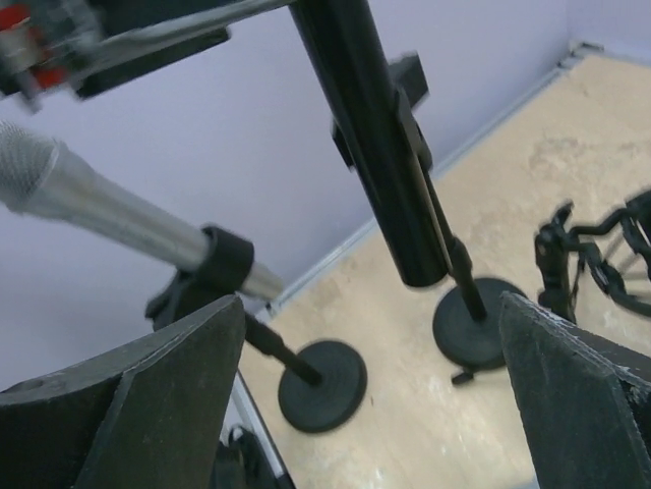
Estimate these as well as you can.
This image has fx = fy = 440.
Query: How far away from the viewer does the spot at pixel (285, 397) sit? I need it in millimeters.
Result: 514 millimetres
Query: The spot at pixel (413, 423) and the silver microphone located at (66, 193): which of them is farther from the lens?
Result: The spot at pixel (413, 423)
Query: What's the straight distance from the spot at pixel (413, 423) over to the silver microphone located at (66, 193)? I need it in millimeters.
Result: 362 millimetres
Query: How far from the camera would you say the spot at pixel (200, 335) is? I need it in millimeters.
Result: 102 millimetres
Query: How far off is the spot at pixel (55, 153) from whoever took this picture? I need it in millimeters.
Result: 264 millimetres
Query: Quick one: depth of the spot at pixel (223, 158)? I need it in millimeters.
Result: 553 millimetres
